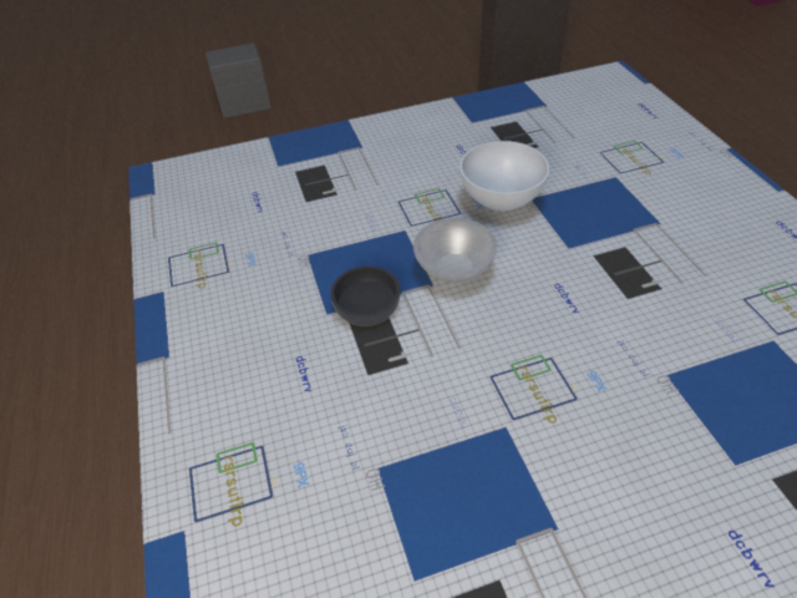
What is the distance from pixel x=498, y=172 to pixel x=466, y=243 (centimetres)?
13.6
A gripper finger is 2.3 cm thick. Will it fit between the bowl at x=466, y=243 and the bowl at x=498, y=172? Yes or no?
Yes.
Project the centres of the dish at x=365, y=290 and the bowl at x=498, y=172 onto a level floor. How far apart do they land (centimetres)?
22.9
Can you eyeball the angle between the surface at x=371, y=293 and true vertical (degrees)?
90
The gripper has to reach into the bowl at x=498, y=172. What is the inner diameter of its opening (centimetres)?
9.9
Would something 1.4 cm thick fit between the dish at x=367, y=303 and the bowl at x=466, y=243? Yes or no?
Yes.
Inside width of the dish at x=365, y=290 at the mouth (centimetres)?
6.5
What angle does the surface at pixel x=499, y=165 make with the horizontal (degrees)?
56
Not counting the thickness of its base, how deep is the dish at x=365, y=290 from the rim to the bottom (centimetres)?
1.7
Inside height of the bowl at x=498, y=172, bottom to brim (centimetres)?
4.6
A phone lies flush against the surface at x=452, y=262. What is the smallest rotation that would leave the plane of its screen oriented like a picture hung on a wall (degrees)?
90
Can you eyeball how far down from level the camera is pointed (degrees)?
47
